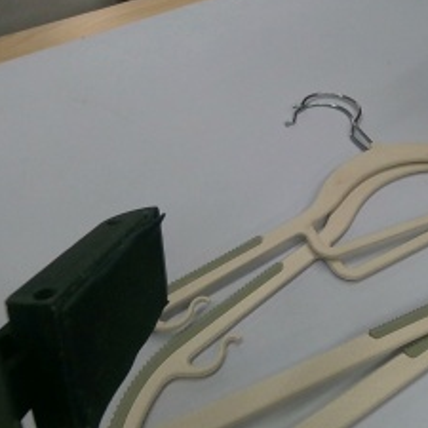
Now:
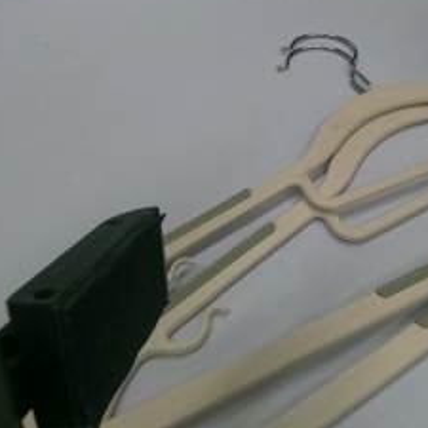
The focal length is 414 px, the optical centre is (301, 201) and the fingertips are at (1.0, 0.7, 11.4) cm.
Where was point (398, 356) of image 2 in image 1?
[387, 383]
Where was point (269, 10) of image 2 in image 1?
[280, 70]
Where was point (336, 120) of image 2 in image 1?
[339, 176]
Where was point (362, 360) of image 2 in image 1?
[351, 388]
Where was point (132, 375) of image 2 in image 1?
[157, 393]
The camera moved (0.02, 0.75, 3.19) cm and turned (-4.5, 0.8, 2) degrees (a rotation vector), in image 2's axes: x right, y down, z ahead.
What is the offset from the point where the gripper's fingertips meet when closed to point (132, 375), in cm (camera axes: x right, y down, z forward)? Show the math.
In image 1: (157, 393)
Lens distortion: small
With the camera's turn undone = (157, 393) rotated by (4.5, -0.8, -2) degrees = (161, 360)
Parallax in x = 161 - 132 = 29 px
Pixels from centre = 161 - 301 = -140 px
Depth = (focal length * move right - pixels from centre * move ahead) / parallax = (414 * 0.02 - (-140) * 3.19) / 29 = (8.28 - (-446.6)) / 29 = 454.88 / 29 = 15.7 cm
Right of the camera = (x - centre x) * depth / focal length = (132 - 301) * 15.7 / 414 = -6.4 cm
Down from the camera = (y - centre y) * depth / focal length = (375 - 201) * 15.7 / 414 = 6.6 cm
Offset = (right, down, depth) - fingertips = (-6.4, 6.6, 15.7) - (1.0, 0.7, 11.4) = (-7.4, 5.9, 4.3) cm
If I closed now, would that point be between the fingertips? no
